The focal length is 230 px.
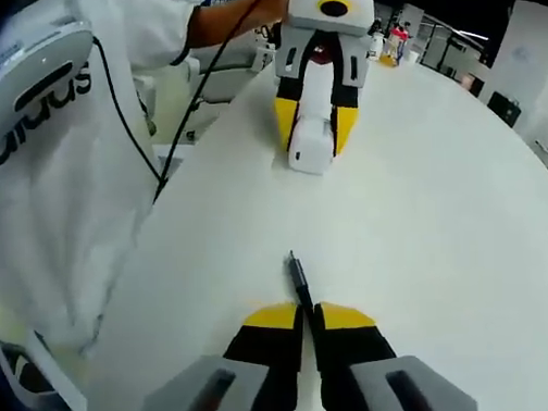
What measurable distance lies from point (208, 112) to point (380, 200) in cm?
163.7

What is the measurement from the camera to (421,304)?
12.6cm

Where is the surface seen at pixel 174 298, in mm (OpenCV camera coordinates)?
(-63, 56, 123)

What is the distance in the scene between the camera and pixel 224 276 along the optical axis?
0.448 feet

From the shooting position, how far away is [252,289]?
132 millimetres

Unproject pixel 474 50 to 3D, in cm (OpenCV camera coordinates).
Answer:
(444.3, -371.3, 279.6)

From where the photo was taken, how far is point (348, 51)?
172 mm

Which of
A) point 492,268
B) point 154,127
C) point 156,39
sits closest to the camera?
point 492,268

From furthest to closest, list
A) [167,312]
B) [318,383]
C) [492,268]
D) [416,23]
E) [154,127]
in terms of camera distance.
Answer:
1. [416,23]
2. [154,127]
3. [492,268]
4. [167,312]
5. [318,383]

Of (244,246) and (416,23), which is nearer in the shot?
(244,246)

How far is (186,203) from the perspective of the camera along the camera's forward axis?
0.564ft

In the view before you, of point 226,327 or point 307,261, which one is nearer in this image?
point 226,327

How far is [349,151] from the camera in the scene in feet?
0.79

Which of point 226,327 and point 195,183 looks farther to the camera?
point 195,183

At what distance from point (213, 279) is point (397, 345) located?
0.12 m

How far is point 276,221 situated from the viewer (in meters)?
0.17

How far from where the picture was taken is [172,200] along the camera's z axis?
17.3cm

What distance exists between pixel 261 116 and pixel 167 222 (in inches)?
7.09

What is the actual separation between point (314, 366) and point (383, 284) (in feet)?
0.24

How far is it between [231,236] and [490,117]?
122.0cm

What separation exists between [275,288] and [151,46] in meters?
0.39

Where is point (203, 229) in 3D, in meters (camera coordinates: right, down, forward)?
(-0.050, 0.017, 0.158)

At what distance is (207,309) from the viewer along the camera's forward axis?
12.2cm
